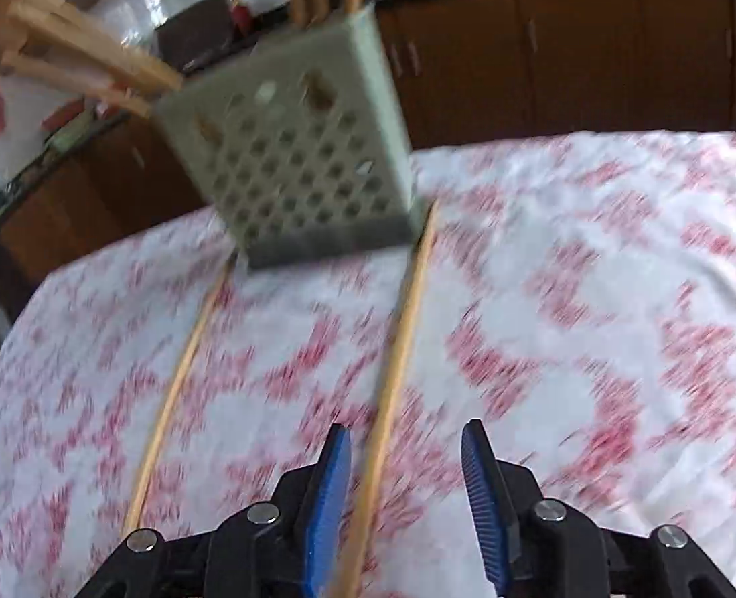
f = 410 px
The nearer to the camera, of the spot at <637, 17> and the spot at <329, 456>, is the spot at <329, 456>.
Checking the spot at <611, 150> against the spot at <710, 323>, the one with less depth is the spot at <710, 323>.
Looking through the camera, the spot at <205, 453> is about 20 cm away.
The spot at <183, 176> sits 158 cm from the camera.
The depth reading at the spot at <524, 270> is 22 cm.
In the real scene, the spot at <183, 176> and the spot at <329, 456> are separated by 176 cm, point to point.
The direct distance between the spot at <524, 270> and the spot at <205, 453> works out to 21 cm.
